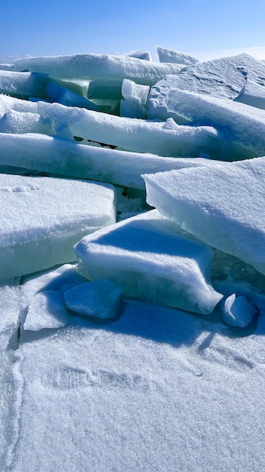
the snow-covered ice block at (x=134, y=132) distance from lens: 15.7 feet
